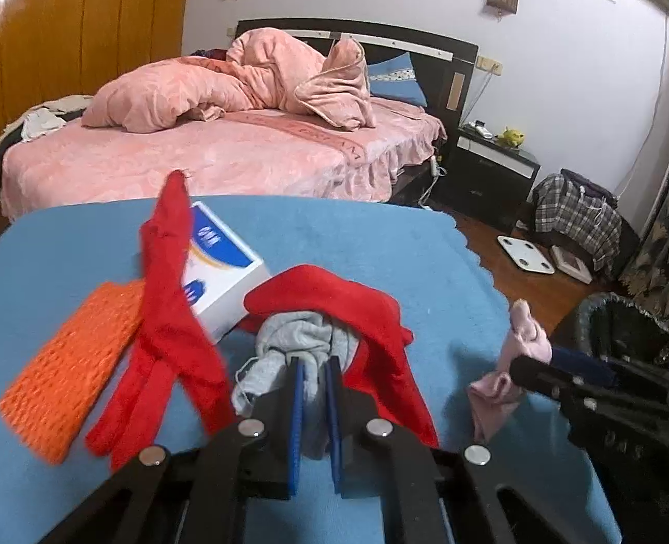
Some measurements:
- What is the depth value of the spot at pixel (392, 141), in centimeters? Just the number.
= 109.0
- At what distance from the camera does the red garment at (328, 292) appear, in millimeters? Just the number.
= 138
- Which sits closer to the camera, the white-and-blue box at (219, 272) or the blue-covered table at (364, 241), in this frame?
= white-and-blue box
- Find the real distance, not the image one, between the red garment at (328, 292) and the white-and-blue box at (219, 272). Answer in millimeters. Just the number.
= 80
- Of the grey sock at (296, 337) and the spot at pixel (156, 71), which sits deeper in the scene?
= spot at pixel (156, 71)
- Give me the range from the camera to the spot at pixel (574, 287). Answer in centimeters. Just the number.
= 137.6
